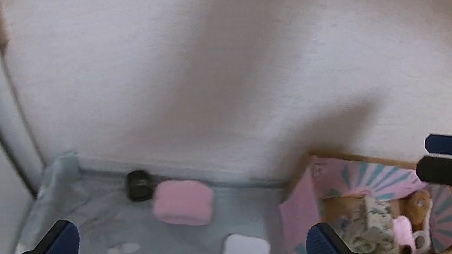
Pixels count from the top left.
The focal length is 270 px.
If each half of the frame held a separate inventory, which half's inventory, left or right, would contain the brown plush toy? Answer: right
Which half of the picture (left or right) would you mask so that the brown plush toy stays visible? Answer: left
